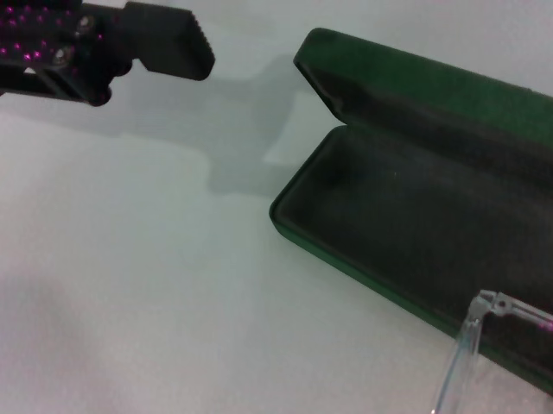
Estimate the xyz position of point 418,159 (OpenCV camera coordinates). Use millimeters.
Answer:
(62, -23, 238)

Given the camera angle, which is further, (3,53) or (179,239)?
(179,239)

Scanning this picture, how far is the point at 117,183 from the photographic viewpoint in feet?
0.967

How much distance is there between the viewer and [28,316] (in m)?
0.264

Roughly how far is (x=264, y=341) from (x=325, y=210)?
0.214 feet

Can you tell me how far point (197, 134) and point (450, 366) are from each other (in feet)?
0.592

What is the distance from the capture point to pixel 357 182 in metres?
0.246

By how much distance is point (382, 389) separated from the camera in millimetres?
207

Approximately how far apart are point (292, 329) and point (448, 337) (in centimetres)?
6.4

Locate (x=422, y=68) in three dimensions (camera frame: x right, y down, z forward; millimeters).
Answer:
(47, -47, 176)

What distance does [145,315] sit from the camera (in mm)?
249

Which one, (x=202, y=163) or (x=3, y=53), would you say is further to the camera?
(x=202, y=163)

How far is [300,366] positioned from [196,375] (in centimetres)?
4.6

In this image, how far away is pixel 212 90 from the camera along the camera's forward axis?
313 mm

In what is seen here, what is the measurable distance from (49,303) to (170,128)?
11.5 cm

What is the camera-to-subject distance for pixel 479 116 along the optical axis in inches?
6.58

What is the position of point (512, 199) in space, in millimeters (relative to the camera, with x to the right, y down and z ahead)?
(97, -4, 222)

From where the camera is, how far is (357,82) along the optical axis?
0.189m

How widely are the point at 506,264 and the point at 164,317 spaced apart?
0.152 meters

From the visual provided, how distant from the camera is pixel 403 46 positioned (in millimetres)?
295
